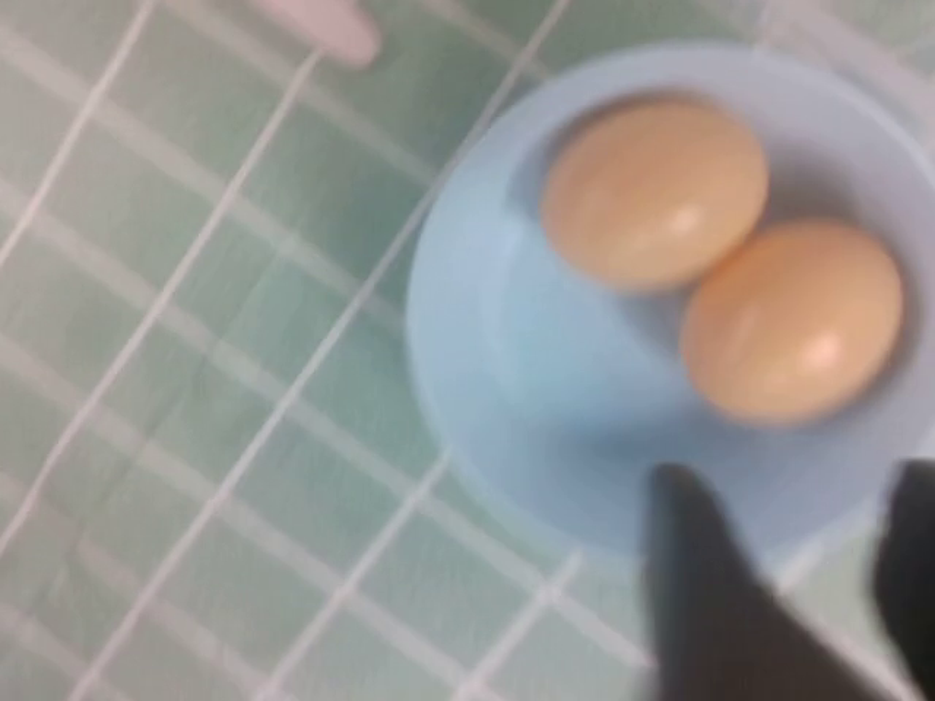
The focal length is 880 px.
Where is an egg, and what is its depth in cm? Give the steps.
Location: (658, 183)
Opposite edges: (609, 284), (700, 101)
Span in the image = √((700 − 609)² + (284 − 101)²) = 204 px
Real span ≈ 4.6 cm
Depth = focal length × real span / span in the image = 880 × 4.6 / 204 = 19.8 cm
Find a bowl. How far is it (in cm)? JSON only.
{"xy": [552, 387], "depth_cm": 24.2}
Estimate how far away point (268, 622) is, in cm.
26.8
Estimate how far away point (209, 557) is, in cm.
26.9
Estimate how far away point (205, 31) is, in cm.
24.8
